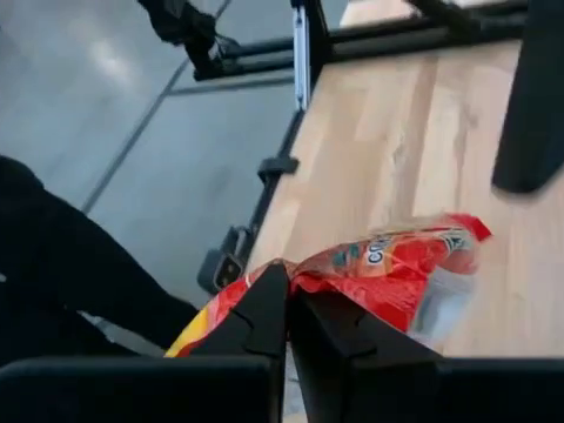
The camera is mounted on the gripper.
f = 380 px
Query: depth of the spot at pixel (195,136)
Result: That's 2.26 m.
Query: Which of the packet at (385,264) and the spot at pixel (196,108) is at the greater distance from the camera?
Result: Looks like the spot at pixel (196,108).
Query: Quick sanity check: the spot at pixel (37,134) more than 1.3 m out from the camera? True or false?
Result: True
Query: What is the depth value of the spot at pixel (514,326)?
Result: Depth: 0.35 m.
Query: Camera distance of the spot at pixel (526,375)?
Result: Maybe 0.04 m.
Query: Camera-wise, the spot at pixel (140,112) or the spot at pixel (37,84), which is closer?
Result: The spot at pixel (140,112), it seems.
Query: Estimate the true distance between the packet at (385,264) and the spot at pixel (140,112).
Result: Straight line: 2.85 m.
